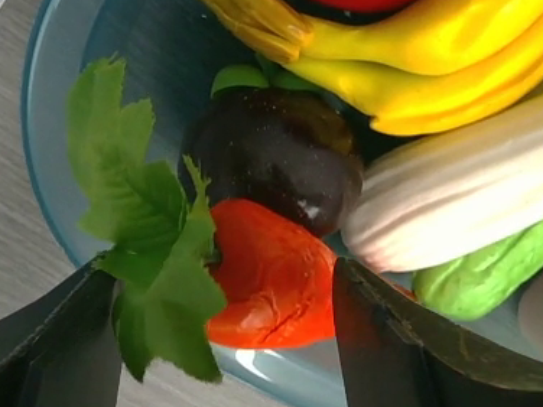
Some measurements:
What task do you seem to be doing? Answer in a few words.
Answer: Picking up or placing toy produce
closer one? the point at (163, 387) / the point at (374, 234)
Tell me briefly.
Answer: The point at (374, 234), it seems.
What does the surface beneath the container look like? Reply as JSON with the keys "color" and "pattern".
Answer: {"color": "grey", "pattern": "wood grain"}
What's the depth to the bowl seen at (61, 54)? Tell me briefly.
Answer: Roughly 0.138 meters.
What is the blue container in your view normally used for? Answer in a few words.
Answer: Holding food or other items
